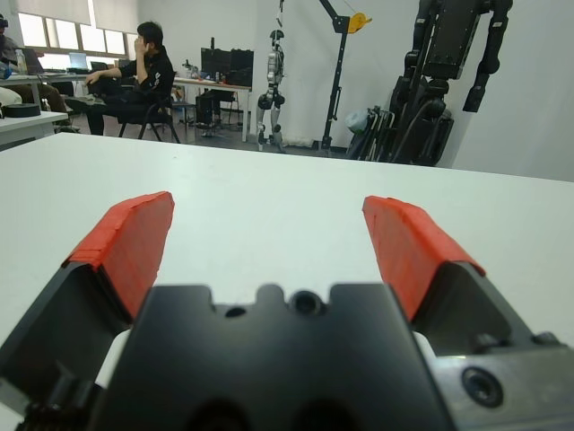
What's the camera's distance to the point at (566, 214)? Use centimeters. 48.6 centimeters
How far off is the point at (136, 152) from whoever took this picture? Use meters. 0.526 meters
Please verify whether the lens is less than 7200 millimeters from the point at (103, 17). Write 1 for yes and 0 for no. 1
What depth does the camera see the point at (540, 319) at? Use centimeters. 23.3 centimeters
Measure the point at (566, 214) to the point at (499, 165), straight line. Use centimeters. 218.2 centimeters
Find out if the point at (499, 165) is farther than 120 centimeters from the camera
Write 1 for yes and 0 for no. 1
